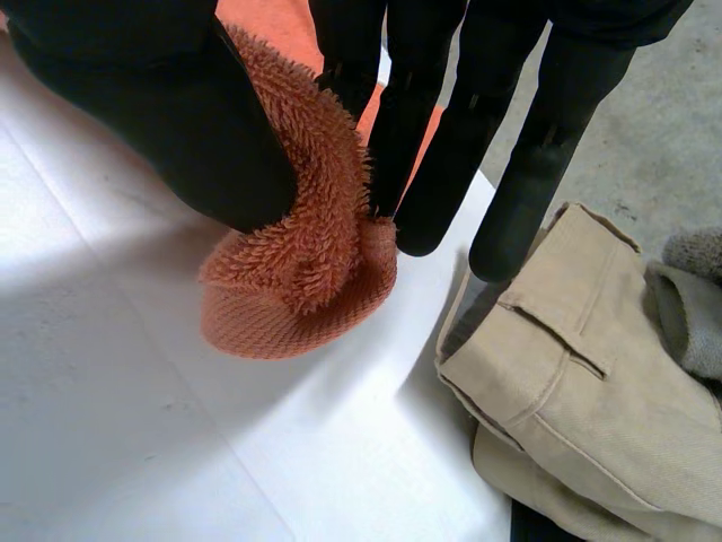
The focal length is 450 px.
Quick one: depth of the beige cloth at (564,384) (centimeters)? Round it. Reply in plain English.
In this image, the depth of the beige cloth at (564,384) is roughly 18 centimeters.
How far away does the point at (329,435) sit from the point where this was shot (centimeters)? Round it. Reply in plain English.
The estimated depth of the point at (329,435) from the camera is 18 centimeters.
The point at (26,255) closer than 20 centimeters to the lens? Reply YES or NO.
YES
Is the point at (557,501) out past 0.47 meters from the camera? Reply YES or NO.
NO
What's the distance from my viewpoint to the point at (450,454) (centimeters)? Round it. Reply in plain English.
The z-distance from the camera to the point at (450,454) is 22 centimeters.
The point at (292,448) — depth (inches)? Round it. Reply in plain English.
In this image, the depth of the point at (292,448) is roughly 7 inches.
